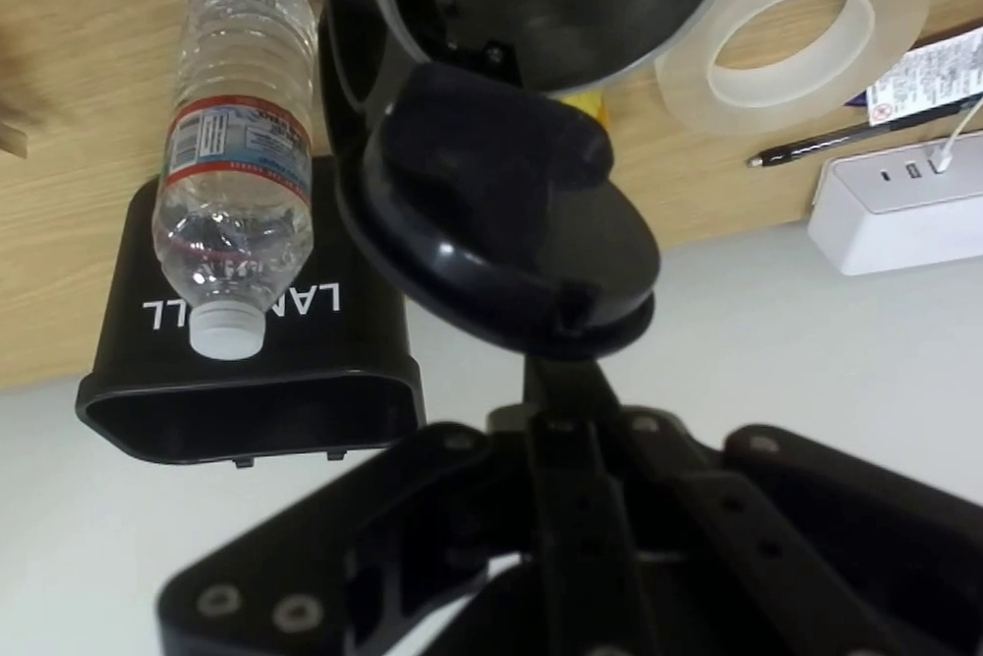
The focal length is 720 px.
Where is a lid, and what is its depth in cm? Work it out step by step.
Pixel: (227, 323)
Opposite edges: (190, 330), (264, 330)
Apparent size = 264 - 190 = 74 px
True size ~ 2.8 cm
Distance from the camera = focal length * true size / apparent size = 720 * 2.8 / 74 = 27.2 cm
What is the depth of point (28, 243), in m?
0.55
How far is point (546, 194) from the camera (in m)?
0.15
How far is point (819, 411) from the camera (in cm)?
57.3
